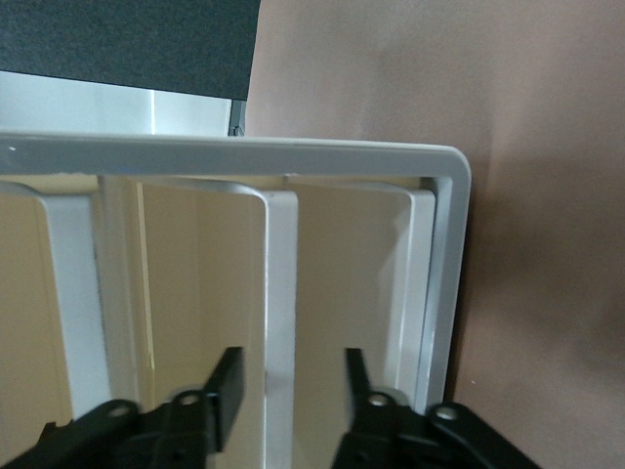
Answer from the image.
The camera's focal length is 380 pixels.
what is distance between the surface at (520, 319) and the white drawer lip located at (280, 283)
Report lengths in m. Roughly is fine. 0.10 metres or so.
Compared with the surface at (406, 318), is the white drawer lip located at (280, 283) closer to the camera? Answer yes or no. Yes.
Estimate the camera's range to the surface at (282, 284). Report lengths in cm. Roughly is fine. About 14 centimetres from the camera.
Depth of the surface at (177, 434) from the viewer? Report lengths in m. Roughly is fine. It's about 0.10 metres away.
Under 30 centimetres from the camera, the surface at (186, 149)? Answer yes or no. Yes.
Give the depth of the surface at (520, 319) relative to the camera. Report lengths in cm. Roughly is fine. 15 centimetres or so.
